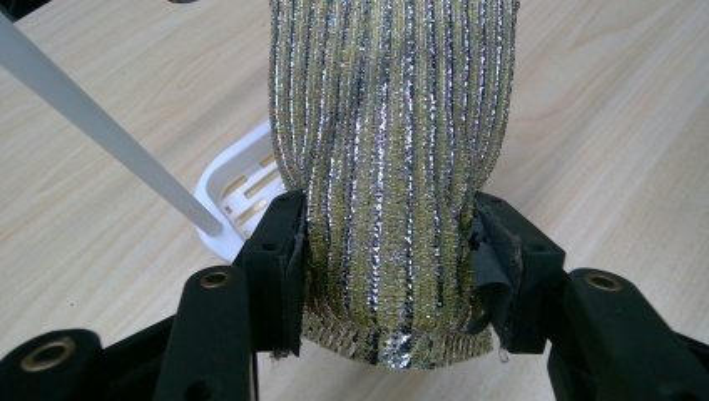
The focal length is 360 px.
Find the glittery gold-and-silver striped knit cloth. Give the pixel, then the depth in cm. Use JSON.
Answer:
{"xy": [388, 157], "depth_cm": 8.4}

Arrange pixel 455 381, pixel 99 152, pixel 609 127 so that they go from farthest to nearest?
pixel 99 152
pixel 609 127
pixel 455 381

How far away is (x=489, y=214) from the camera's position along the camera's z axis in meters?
0.089

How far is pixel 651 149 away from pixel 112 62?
331 millimetres

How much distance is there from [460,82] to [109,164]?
21.0 cm

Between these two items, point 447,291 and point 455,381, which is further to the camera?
point 455,381

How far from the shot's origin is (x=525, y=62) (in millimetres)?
211

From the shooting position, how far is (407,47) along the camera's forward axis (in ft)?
0.272

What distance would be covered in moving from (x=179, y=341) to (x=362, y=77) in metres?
0.065

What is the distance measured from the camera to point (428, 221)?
0.083m

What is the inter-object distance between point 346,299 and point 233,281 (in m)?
0.027

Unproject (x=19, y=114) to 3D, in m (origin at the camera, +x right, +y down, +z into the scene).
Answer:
(-0.221, -0.057, 0.237)

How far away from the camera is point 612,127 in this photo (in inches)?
7.34

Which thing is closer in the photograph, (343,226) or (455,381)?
(343,226)

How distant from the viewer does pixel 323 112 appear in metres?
0.090

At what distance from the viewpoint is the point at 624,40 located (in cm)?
21.1

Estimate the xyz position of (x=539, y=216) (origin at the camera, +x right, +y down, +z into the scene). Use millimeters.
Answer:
(87, 7, 170)

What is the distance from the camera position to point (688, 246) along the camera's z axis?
0.516ft
